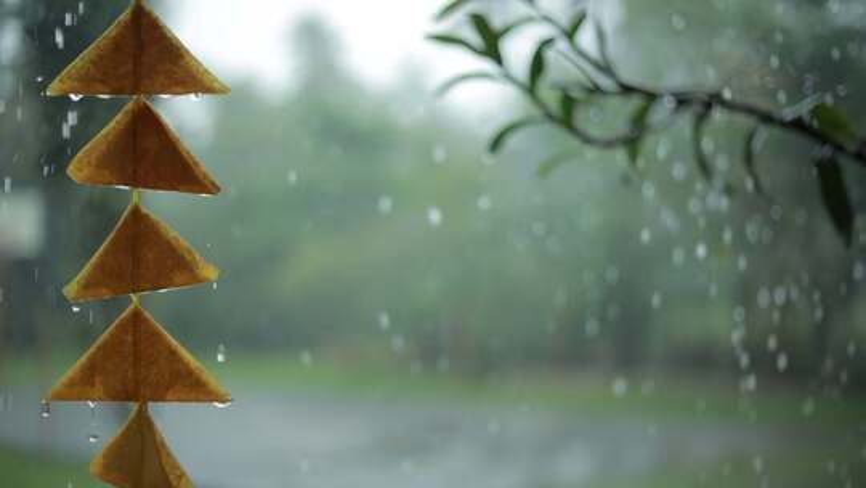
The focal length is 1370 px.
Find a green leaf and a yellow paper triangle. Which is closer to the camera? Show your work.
Green leaf: at (836, 196), depth: about 81.3 cm
Yellow paper triangle: at (137, 368), depth: about 57.9 cm
Comparison: 57.9 < 81.3
Closer to the camera: yellow paper triangle
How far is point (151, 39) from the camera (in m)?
0.586
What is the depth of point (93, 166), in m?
0.574
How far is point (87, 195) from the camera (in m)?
0.906
